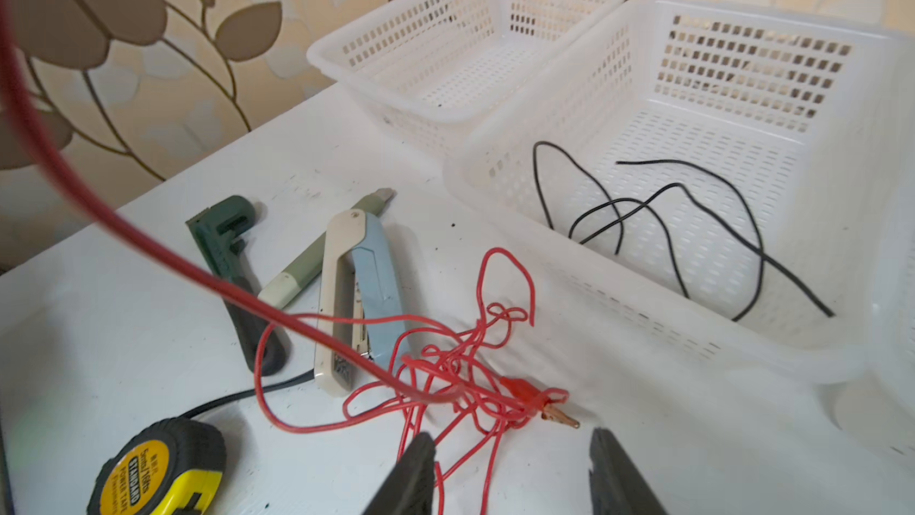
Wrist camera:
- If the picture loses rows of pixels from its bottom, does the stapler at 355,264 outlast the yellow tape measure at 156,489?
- yes
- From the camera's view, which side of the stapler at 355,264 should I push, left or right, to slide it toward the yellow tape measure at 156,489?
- right
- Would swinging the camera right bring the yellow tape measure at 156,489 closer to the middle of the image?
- no
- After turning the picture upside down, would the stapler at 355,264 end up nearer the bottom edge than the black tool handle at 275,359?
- yes
